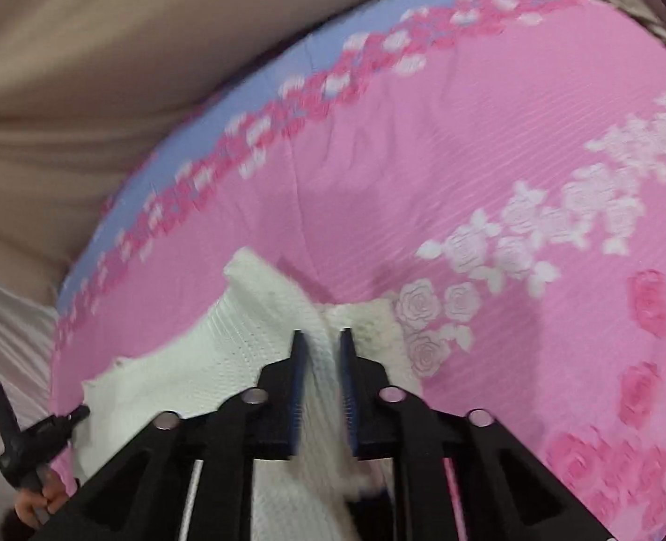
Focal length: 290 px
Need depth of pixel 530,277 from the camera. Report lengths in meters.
0.129
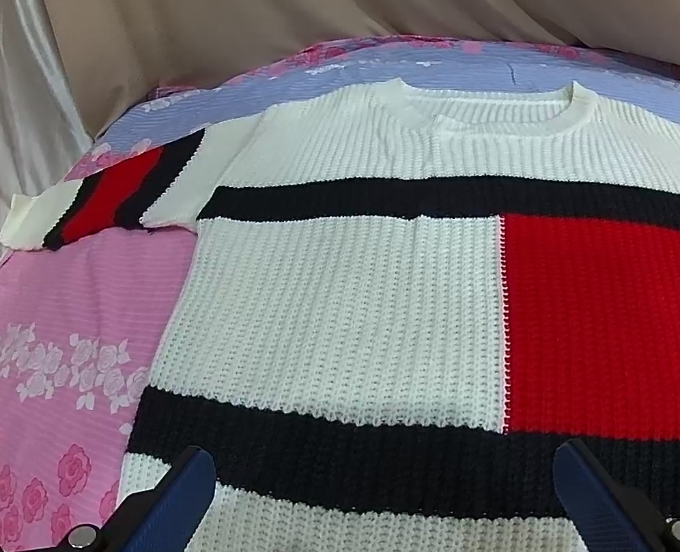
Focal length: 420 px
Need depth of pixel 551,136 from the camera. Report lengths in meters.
0.333
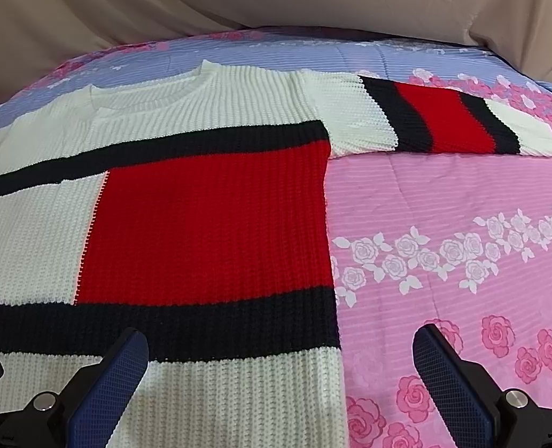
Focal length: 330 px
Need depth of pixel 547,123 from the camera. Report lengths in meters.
0.428
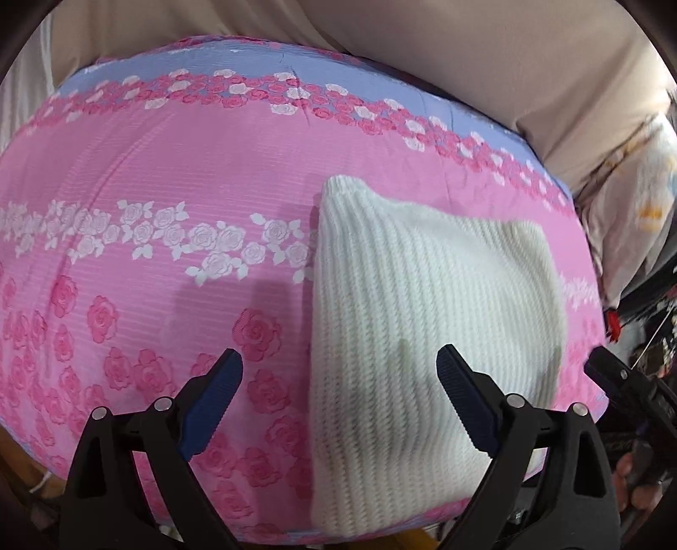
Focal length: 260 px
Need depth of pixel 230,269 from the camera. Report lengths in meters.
0.198
